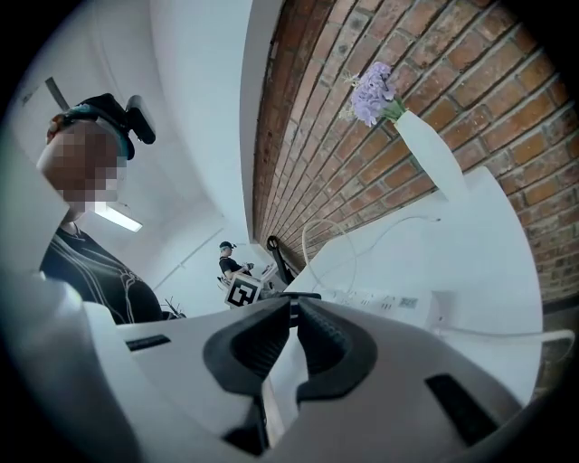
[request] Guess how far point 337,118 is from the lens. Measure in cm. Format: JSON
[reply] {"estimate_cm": 35.2}
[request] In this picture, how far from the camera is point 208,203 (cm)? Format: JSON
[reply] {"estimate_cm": 302.1}
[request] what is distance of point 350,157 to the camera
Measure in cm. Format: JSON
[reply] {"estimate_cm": 42.0}
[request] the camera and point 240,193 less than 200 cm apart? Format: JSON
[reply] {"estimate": true}
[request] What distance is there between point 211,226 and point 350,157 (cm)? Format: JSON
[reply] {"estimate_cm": 321.8}
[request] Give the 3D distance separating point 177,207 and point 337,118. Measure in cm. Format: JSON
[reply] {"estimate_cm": 372.4}
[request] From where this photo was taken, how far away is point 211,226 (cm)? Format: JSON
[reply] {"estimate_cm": 290.6}
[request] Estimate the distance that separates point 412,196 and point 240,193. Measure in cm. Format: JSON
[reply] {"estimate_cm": 111.0}
